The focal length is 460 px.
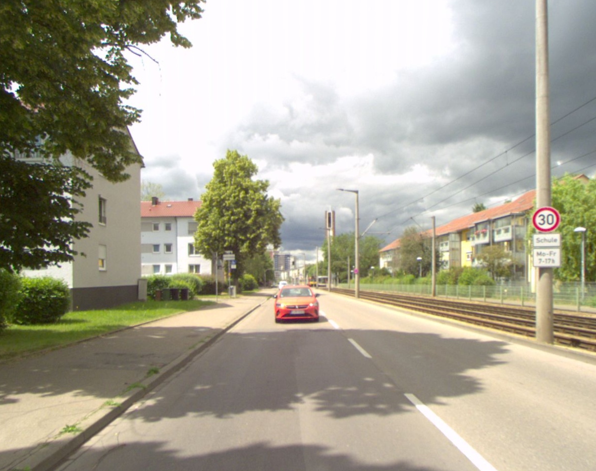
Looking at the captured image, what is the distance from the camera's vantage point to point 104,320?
17718 mm

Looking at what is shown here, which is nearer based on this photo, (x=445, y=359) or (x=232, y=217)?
(x=445, y=359)

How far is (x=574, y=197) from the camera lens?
27.8 metres

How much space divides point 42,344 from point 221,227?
3871 cm

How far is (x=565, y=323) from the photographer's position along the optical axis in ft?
54.4

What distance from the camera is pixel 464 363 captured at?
8936 millimetres

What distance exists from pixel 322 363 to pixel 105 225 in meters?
19.3

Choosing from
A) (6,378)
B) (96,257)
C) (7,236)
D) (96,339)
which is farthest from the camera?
(96,257)

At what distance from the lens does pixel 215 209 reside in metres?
50.2

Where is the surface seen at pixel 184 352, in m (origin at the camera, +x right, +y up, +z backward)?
(-2.69, -2.76, -10.51)

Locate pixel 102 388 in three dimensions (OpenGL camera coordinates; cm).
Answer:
(-304, -239, -685)

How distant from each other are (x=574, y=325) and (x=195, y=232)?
45.7 meters

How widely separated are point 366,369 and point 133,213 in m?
24.1

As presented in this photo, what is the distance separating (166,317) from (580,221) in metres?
23.7

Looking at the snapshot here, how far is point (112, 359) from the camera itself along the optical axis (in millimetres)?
9295

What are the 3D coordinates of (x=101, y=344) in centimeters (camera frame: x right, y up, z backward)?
(-501, -280, -1139)

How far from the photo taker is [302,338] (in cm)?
1298

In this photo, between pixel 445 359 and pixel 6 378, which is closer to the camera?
pixel 6 378

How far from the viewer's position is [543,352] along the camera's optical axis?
32.9 ft

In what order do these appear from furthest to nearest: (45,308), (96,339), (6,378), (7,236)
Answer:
(45,308) → (96,339) → (7,236) → (6,378)

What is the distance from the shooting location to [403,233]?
67.6 metres

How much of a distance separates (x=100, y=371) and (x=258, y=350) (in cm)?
415

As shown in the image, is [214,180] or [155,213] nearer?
[214,180]
